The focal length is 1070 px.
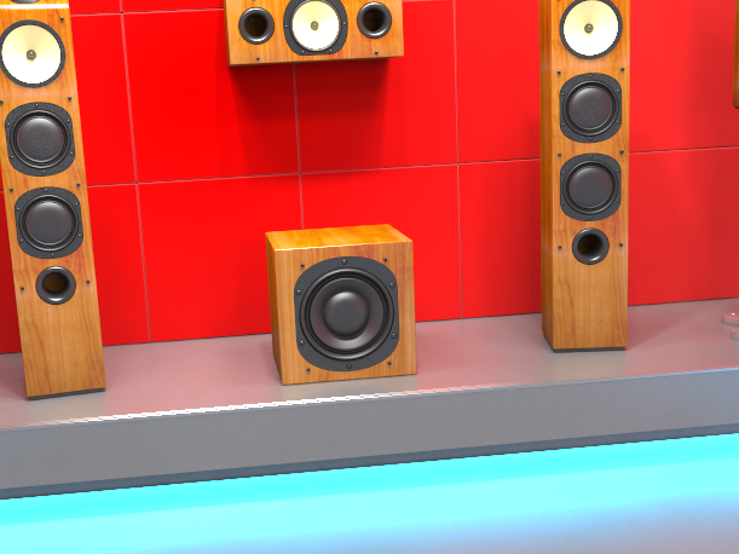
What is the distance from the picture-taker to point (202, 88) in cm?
323

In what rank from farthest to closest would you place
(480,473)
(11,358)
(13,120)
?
(11,358)
(480,473)
(13,120)

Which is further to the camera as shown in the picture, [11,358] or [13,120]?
[11,358]

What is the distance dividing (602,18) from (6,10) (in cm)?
151

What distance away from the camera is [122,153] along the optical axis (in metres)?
3.22

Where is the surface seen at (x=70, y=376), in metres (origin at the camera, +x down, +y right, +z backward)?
(0.26, -0.78, -2.77)

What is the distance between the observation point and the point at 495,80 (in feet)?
11.1

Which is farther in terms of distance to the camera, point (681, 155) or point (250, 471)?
point (681, 155)

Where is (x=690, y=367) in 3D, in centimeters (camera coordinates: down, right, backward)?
(23, 83, -281)

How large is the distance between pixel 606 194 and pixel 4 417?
1.67m

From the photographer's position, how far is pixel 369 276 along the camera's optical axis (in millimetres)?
2770

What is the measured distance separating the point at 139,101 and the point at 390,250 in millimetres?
973

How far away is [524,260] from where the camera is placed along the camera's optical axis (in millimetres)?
3482

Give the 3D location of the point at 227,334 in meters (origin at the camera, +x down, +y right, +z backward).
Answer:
(0.18, -0.45, -3.37)

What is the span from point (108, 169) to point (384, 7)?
95cm

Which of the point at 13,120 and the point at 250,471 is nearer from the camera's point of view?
the point at 13,120

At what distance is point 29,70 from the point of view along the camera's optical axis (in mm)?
2634

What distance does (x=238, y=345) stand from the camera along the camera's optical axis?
128 inches

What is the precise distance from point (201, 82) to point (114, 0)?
1.12ft

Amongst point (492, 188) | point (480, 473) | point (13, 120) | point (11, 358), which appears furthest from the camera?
point (492, 188)

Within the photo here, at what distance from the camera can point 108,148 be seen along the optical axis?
3214 mm

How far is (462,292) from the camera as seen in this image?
3.47m

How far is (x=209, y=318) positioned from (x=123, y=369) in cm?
40
